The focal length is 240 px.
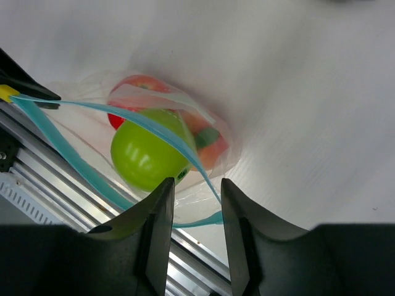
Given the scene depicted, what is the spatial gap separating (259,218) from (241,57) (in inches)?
10.42

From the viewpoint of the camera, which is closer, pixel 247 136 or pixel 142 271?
pixel 142 271

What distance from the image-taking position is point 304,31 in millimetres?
282

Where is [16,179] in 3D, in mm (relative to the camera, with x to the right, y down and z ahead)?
(-332, 53, 433)

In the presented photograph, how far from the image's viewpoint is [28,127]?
1.381ft

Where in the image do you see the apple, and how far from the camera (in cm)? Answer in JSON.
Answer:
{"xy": [146, 155], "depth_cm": 21.1}

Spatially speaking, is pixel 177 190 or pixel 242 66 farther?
pixel 177 190

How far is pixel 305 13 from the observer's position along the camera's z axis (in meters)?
0.278

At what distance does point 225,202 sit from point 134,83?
235 mm

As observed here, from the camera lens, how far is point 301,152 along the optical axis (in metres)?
0.306

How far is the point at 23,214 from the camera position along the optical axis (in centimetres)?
44.8

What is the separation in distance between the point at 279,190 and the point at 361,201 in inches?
3.91

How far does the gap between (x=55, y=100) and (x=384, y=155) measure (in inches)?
14.06

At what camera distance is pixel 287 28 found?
0.938ft

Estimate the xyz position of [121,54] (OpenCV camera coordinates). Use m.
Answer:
(-0.113, -0.137, 0.343)

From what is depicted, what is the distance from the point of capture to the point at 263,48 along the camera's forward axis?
0.296 metres

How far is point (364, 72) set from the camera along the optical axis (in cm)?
27.4

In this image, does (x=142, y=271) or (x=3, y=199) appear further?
(x=3, y=199)
